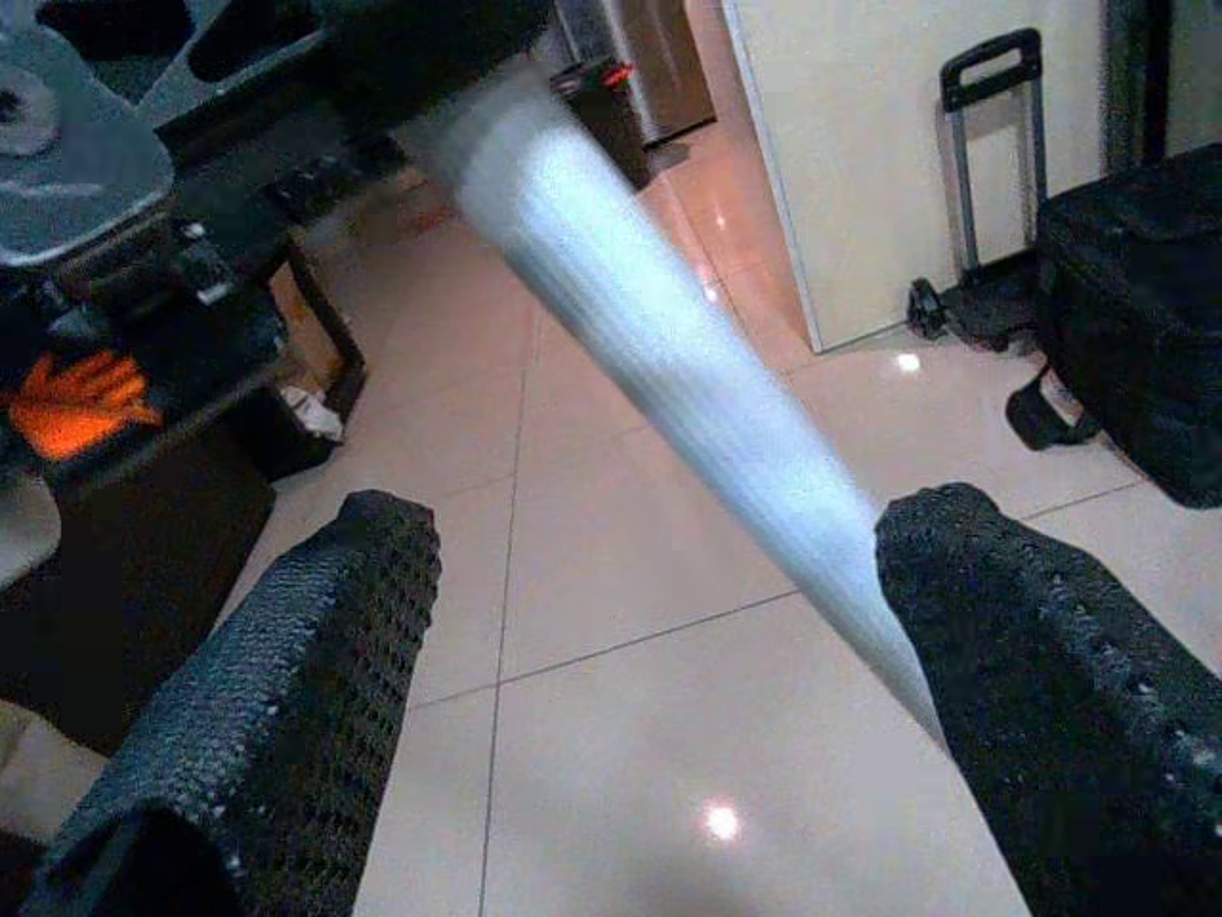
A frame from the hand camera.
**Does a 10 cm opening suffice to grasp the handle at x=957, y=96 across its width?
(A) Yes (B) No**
(A) Yes

